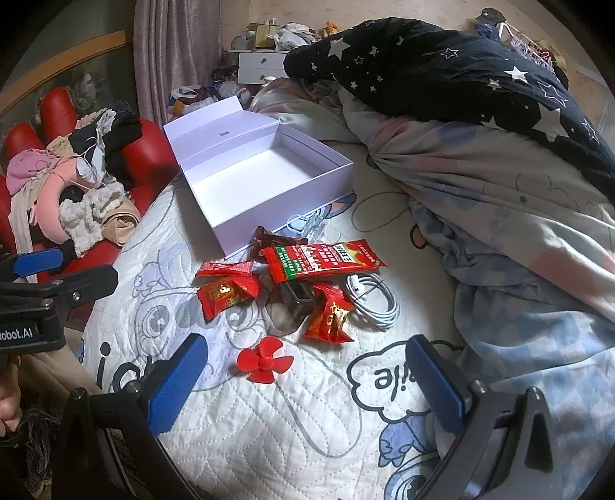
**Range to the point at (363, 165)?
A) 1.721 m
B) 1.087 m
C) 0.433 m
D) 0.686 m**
C)

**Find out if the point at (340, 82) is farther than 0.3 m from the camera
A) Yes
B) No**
A)

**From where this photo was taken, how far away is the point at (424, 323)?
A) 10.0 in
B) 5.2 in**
A)

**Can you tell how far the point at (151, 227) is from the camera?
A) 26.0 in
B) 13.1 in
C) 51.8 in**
B)

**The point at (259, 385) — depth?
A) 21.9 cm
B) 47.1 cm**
A)

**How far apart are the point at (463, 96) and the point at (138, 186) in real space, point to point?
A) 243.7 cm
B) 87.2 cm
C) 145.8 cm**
B)

